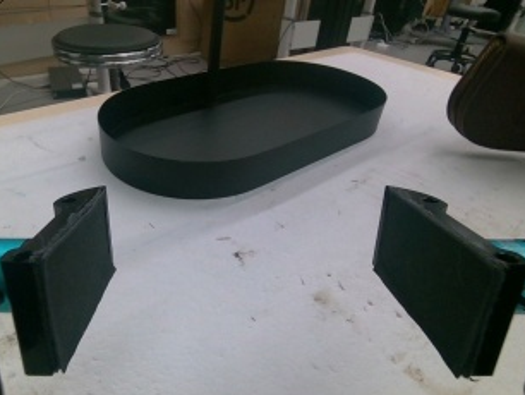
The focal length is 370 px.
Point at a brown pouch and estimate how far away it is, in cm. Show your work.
Pixel: (512, 95)
Edge pixels: (511, 35), (511, 150)
Size in the image = 150 - 35 = 115 px
Physical size ~ 9.5 cm
Distance from the camera = focal length * physical size / size in the image = 370 * 9.5 / 115 = 30.6 cm
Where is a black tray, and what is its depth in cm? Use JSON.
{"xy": [211, 133], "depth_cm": 34.1}
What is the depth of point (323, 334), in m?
0.177
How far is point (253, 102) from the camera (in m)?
0.408
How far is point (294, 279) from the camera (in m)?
0.205
